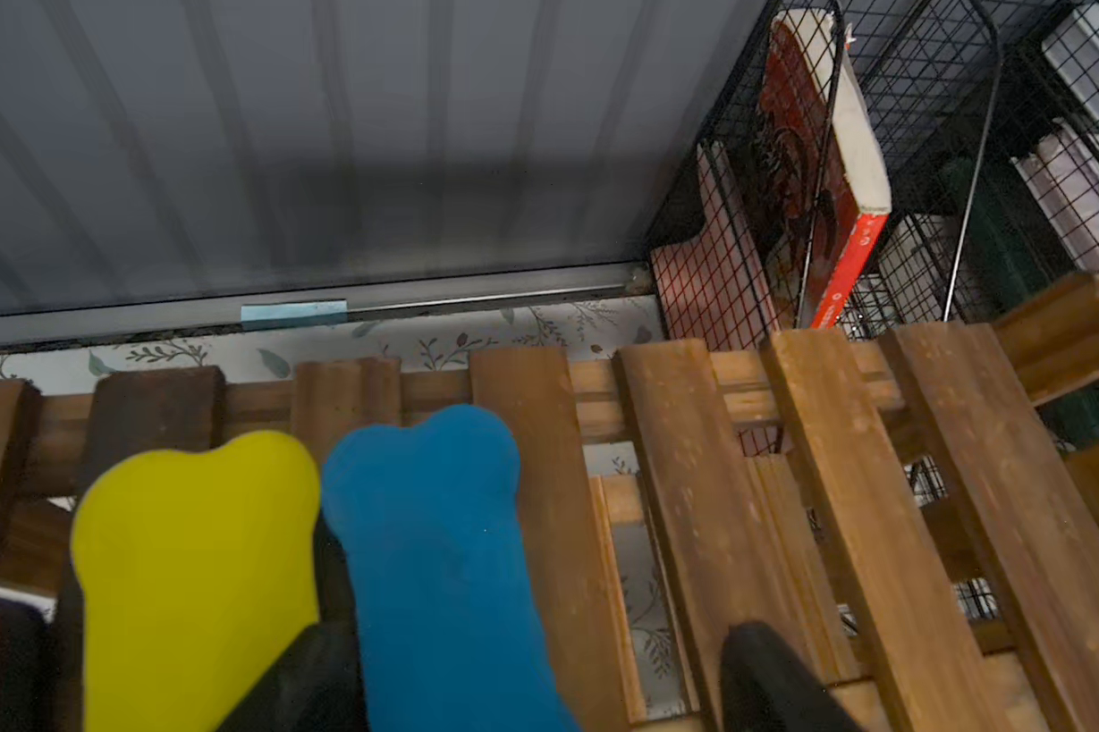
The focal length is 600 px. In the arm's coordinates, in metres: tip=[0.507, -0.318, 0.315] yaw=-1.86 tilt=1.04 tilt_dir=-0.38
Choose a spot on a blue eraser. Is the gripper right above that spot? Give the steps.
Blue eraser: at (457, 594)
Spot straight below the gripper: (526, 653)
Error right in the picture ≈ -0.012 m
Error up in the picture ≈ 0.008 m
Picture right, in the arm's axes = (cos(yaw), sin(yaw)) = (cos(-1.86), sin(-1.86)) = (-0.285, -0.958)
Picture up, in the arm's axes = (-sin(yaw), cos(yaw)) = (0.958, -0.285)
Move = error right × picture right + error up × picture up = -0.012 × (-0.285, -0.958) + 0.008 × (0.958, -0.285) = (0.011, 0.009) m
Goal = tip + move = (0.507, -0.318) + (0.011, 0.009) = (0.518, -0.309) m
Length of the move = √(0.011² + 0.009²) = 0.014 m
Lined up (within 0.02 m)? 0.014 < 0.02, so yes
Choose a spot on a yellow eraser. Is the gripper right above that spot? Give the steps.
Yellow eraser: at (191, 577)
Spot straight below the gripper: (526, 653)
Error right in the picture ≈ -0.055 m
Error up in the picture ≈ 0.010 m
Picture right, in the arm's axes = (cos(yaw), sin(yaw)) = (cos(-1.86), sin(-1.86)) = (-0.285, -0.958)
Picture up, in the arm's axes = (-sin(yaw), cos(yaw)) = (0.958, -0.285)
Move = error right × picture right + error up × picture up = -0.055 × (-0.285, -0.958) + 0.010 × (0.958, -0.285) = (0.025, 0.050) m
Goal = tip + move = (0.507, -0.318) + (0.025, 0.050) = (0.532, -0.268) m
Length of the move = √(0.025² + 0.050²) = 0.056 m
Lined up (within 0.02 m)? 0.056 ≥ 0.02, so no
